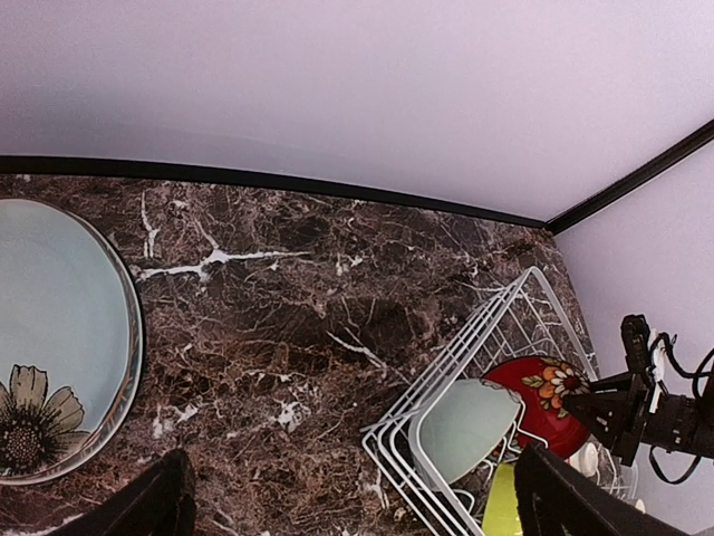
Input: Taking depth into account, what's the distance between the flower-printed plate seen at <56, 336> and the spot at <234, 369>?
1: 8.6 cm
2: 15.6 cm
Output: 2
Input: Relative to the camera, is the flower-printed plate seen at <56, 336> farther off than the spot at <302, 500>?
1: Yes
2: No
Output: 2
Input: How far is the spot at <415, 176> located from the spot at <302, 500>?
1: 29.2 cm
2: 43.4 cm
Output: 2
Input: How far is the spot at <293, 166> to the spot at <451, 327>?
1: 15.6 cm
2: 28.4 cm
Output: 2
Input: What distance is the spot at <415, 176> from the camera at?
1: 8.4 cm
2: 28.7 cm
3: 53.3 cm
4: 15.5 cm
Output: 3
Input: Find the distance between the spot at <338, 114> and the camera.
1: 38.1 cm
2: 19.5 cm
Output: 1
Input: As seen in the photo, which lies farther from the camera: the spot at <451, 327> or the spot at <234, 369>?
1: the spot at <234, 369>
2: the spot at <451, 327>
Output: 2
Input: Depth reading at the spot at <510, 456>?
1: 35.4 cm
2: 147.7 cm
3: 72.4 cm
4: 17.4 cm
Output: 1
